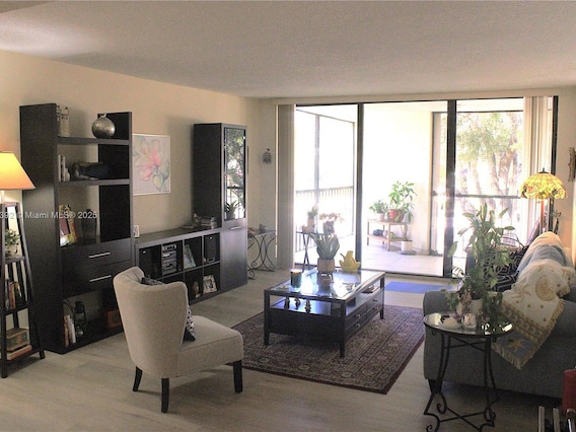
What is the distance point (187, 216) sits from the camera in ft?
22.3

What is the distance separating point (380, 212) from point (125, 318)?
5708 millimetres

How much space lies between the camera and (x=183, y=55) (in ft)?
15.2

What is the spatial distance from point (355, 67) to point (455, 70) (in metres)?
0.99

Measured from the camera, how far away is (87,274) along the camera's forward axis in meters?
4.75

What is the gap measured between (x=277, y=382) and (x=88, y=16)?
8.97 ft

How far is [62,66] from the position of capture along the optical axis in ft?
16.3

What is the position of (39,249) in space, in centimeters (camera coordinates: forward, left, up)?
(457, 202, -28)

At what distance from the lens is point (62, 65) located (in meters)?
4.98

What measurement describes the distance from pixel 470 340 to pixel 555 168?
154 inches

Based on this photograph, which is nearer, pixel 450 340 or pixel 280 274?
pixel 450 340

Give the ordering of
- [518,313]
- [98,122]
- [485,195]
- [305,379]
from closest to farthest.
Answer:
1. [518,313]
2. [305,379]
3. [98,122]
4. [485,195]

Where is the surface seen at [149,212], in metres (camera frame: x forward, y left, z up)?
(6.16, 1.52, 0.04)

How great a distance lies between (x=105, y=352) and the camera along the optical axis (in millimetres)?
4648

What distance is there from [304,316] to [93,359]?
1725mm

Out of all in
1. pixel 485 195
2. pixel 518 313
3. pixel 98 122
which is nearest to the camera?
pixel 518 313

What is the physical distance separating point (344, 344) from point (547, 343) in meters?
1.58

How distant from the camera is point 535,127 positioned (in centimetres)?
682

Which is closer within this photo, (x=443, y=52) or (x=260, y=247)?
(x=443, y=52)

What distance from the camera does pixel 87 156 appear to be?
5.26m

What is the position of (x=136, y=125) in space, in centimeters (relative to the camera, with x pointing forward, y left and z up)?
(589, 159, 95)

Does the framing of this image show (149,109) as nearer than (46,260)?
No

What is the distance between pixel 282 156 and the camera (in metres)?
8.08
